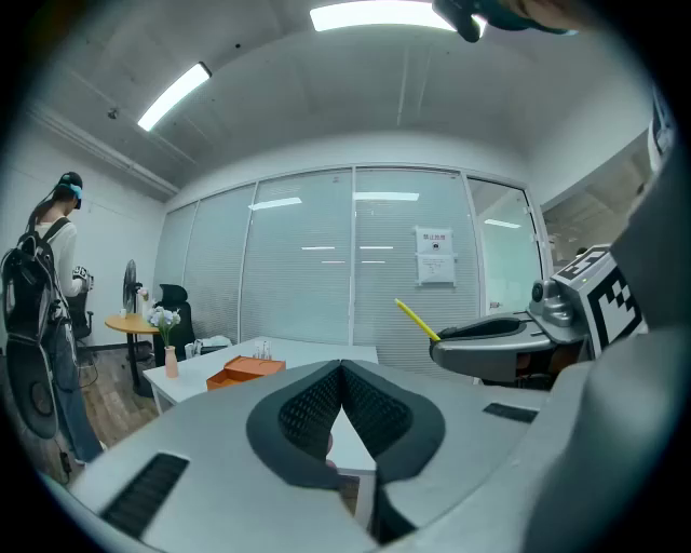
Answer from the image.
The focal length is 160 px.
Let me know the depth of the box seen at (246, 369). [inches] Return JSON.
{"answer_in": 22.5}

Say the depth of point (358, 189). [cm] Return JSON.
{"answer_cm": 143.5}

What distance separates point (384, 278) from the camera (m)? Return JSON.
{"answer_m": 1.304}

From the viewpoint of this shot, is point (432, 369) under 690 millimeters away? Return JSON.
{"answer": false}

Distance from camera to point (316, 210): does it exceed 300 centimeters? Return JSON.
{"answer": false}

